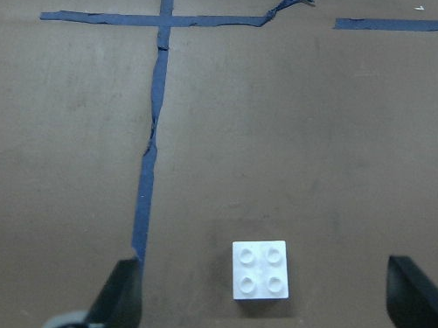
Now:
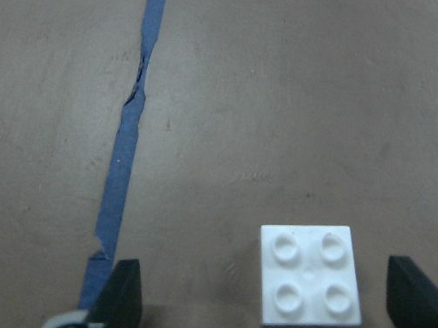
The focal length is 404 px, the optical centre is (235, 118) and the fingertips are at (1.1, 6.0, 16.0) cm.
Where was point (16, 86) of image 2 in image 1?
[67, 144]
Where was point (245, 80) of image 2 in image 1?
[224, 134]
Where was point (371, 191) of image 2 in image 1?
[304, 213]
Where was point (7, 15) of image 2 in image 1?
[53, 86]
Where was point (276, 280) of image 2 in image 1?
[241, 274]
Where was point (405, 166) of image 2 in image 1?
[327, 195]
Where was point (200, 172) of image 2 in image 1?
[196, 203]
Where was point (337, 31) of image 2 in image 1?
[289, 93]
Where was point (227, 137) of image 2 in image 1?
[213, 177]
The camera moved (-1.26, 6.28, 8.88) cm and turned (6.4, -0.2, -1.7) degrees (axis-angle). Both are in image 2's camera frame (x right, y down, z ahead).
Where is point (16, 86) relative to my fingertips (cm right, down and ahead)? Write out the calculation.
In image 1: (67, 144)
Lens distortion: small
With the camera's turn undone = (67, 144) rotated by (-6.4, 0.2, 1.7) degrees = (65, 185)
Parallax in y = 185 - 86 = 99 px
Pixels from centre = 185 - 118 = 67 px
Depth = (focal length · move down - pixels from centre · move ahead) / parallax = (404 · 6.28 - 67 · 8.88) / 99 = (2537.12 - 594.96) / 99 = 1942.16 / 99 = 19.6 cm
Right of the camera = (x - centre x) · depth / focal length = (16 - 235) · 19.6 / 404 = -10.6 cm
Down from the camera = (y - centre y) · depth / focal length = (86 - 118) · 19.6 / 404 = -1.6 cm
Offset = (right, down, depth) - fingertips = (-10.6, -1.6, 19.6) - (1.1, 6.0, 16.0) = (-11.7, -7.6, 3.6) cm
Is that point where the fingertips would close? no
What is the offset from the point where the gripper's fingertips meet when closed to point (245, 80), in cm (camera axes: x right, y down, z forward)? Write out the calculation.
In image 1: (224, 134)
Lens distortion: small
With the camera's turn undone = (224, 134) rotated by (-6.4, 0.2, 1.7) degrees = (224, 179)
Parallax in y = 179 - 80 = 99 px
Pixels from centre = 179 - 118 = 61 px
Depth = (focal length · move down - pixels from centre · move ahead) / parallax = (404 · 6.28 - 61 · 8.88) / 99 = (2537.12 - 541.68) / 99 = 1995.44 / 99 = 20.2 cm
Right of the camera = (x - centre x) · depth / focal length = (245 - 235) · 20.2 / 404 = 0.5 cm
Down from the camera = (y - centre y) · depth / focal length = (80 - 118) · 20.2 / 404 = -1.9 cm
Offset = (right, down, depth) - fingertips = (0.5, -1.9, 20.2) - (1.1, 6.0, 16.0) = (-0.6, -7.9, 4.2) cm
Is that point where the fingertips would close? no
